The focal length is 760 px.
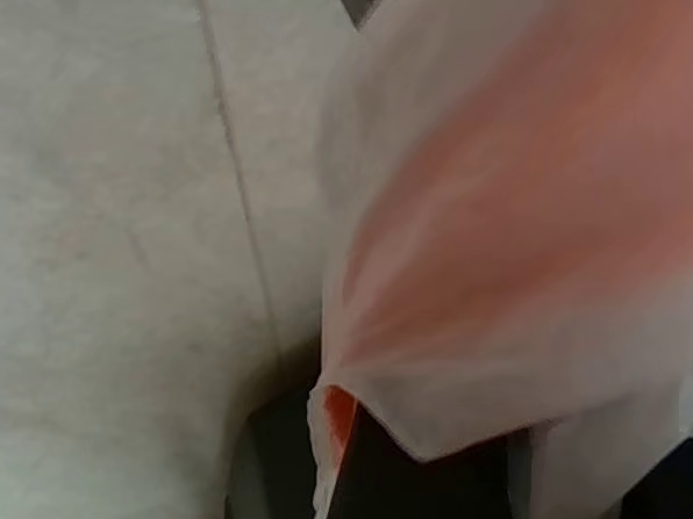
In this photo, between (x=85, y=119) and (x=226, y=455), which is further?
(x=226, y=455)

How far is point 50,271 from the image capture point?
0.478m

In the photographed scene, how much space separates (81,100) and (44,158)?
0.042 m

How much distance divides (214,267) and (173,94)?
0.142 meters

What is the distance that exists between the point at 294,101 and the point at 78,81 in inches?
4.37

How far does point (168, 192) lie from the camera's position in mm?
457

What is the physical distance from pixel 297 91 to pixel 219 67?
46 mm

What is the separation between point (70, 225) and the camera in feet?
1.494

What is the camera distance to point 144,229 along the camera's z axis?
474mm

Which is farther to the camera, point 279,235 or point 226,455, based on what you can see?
point 226,455

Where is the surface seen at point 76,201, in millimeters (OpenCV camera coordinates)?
(-149, -33, 443)

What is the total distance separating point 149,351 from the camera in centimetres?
56.0

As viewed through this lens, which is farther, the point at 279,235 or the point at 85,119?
the point at 279,235

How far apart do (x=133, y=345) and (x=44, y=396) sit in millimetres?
72

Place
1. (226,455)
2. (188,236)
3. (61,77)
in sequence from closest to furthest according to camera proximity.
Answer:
1. (61,77)
2. (188,236)
3. (226,455)

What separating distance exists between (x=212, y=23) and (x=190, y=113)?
5.6cm

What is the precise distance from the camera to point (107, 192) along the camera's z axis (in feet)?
1.460

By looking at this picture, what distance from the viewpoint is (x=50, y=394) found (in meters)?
0.564

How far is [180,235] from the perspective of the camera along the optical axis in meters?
0.486

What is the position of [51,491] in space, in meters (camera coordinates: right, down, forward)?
(-0.234, 0.186, 0.657)

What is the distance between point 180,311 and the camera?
0.538 meters

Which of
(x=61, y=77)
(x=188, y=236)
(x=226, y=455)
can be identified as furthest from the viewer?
(x=226, y=455)

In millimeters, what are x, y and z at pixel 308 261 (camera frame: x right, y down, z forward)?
(-25, 1, 538)
